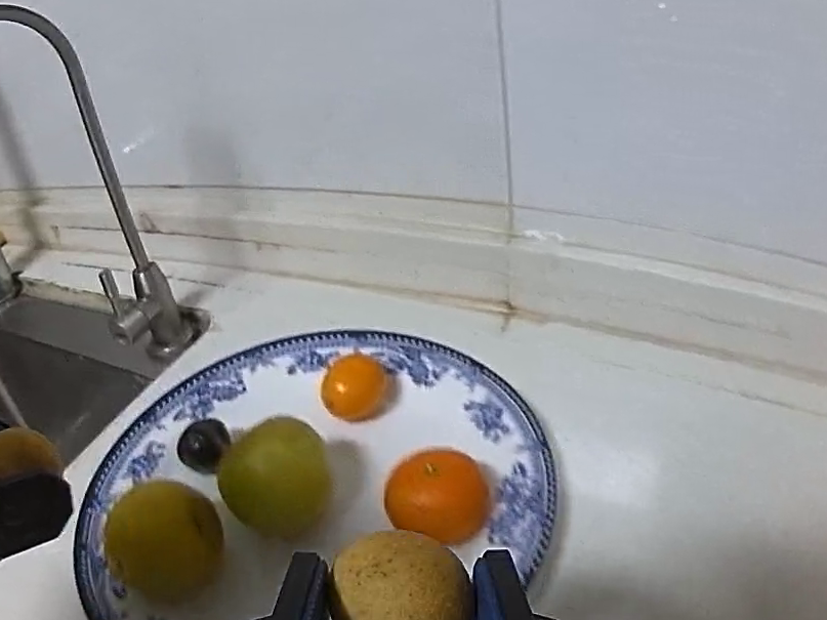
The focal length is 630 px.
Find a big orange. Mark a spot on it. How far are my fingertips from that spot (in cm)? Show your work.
Where the fingertips would meet: at (405, 574), depth ≈ 12.9 cm
Big orange: at (435, 495), depth ≈ 23.6 cm
Forward = object depth − fingertip depth = 23.6 − 12.9 = 10.7 cm
Right of the fingertips ≈ 1.2 cm
Down from the fingertips ≈ -0.1 cm
Straight-line distance = √(forward² + right² + down²) = √(10.7² + 1.2² + (-0.1)²) = 10.8 cm
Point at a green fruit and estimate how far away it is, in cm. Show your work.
Position in the image: (276, 477)
Opposite edges: (231, 444), (328, 509)
Apparent size = √((328 − 231)² + (509 − 444)²) = 117 px
Real size ≈ 4.7 cm
Distance = focal length × real size ÷ apparent size = 630 × 4.7 ÷ 117 = 25.3 cm
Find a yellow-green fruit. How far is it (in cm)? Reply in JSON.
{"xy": [163, 538], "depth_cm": 22.5}
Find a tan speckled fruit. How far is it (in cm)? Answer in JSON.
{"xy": [399, 597], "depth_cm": 10.6}
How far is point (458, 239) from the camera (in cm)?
35.9
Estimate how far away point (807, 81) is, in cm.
21.8
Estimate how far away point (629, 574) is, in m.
0.23
